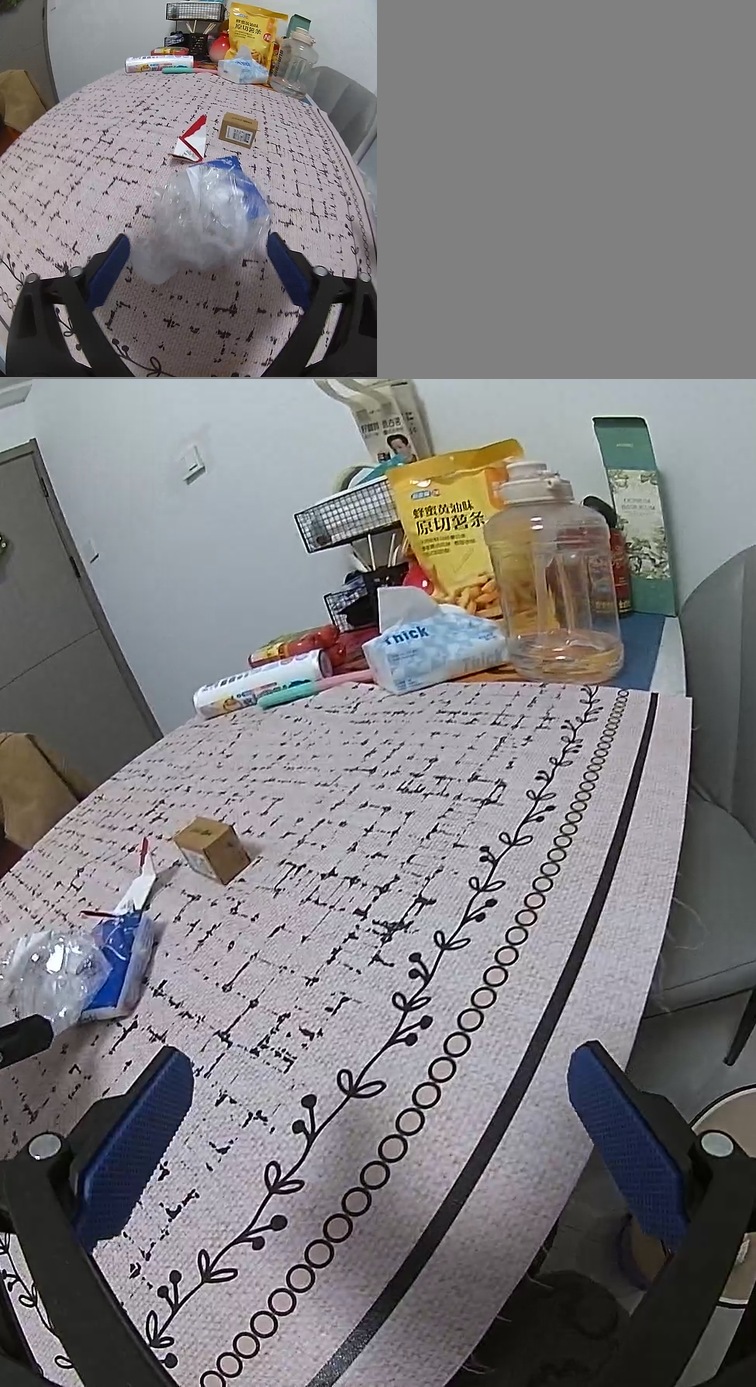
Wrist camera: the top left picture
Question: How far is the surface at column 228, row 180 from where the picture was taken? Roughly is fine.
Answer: 5 in.

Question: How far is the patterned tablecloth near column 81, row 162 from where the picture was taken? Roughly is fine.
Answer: 8 in.

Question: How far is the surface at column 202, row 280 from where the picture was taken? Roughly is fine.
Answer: 5 in.

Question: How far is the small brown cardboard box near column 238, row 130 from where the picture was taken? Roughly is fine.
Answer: 8 in.

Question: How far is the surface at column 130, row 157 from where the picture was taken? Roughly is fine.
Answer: 8 in.

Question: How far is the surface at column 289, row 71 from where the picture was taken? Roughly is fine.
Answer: 14 in.

